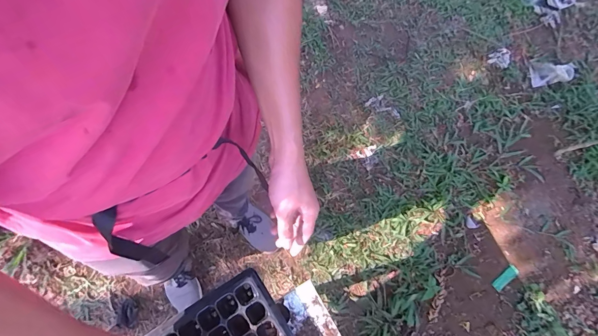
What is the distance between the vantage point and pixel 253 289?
50.6cm

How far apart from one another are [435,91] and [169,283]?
1.255 m

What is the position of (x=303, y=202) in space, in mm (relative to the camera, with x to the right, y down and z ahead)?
(6, 47, 458)

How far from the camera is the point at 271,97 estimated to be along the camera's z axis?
1.357 feet

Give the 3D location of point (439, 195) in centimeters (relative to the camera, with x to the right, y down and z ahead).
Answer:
(52.1, 10.1, 124.6)

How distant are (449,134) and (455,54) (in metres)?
0.364

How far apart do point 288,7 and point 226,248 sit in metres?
1.027

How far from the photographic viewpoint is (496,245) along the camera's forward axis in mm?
1150

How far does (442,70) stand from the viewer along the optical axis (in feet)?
4.633

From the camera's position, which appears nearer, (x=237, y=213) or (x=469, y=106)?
(x=237, y=213)

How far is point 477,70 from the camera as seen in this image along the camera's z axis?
1.416 metres

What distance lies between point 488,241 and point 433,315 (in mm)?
317

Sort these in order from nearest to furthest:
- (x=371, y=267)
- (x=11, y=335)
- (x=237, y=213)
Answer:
(x=11, y=335) → (x=237, y=213) → (x=371, y=267)

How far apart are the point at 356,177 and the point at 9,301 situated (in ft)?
3.634

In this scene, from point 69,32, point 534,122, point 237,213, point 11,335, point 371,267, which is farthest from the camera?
point 534,122

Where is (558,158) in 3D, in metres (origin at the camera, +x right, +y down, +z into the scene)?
(0.946, -0.033, 1.223)

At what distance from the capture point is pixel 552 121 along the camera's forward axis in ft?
4.320

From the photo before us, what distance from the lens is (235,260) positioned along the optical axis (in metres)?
1.228

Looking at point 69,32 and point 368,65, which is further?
point 368,65

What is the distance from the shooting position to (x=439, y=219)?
1220mm

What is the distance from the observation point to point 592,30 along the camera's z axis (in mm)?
1443

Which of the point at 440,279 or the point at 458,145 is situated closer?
the point at 440,279

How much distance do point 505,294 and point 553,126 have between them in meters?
0.690
